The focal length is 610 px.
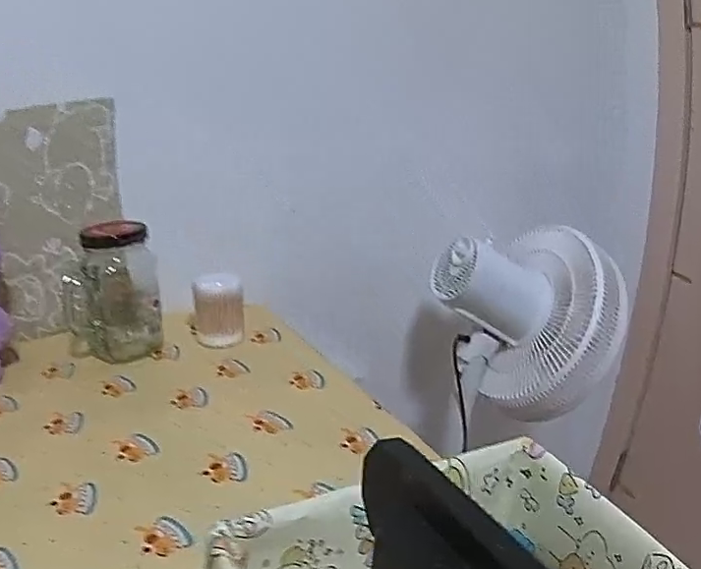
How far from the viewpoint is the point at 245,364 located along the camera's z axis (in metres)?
0.612

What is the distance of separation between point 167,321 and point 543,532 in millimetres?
538

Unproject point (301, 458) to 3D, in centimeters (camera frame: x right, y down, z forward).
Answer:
(-3.7, 13.6, 46.1)

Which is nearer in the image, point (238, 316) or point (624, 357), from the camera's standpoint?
point (238, 316)

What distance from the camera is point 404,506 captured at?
0.090m

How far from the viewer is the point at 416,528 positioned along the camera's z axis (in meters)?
0.084

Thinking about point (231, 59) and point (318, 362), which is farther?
point (231, 59)

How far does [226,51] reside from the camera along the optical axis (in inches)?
27.55

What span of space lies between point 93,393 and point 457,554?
532mm

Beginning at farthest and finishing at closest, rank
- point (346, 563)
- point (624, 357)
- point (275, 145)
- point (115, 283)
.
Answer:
point (624, 357) > point (275, 145) > point (115, 283) > point (346, 563)

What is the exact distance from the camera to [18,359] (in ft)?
1.964

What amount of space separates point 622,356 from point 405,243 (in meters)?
0.682

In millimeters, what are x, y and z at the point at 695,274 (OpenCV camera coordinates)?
(707, -59, 1092)

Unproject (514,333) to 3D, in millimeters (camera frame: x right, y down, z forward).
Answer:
(230, 59, 823)

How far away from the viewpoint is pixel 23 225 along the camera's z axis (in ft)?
2.036

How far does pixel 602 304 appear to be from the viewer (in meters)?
0.750

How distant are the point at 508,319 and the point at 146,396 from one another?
49.2cm

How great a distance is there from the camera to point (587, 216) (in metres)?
1.144

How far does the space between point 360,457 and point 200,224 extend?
395 millimetres

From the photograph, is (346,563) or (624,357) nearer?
(346,563)

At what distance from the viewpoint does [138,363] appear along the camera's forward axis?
0.605m

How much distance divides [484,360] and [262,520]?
0.640 metres

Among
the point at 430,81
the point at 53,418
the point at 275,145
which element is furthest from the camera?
the point at 430,81
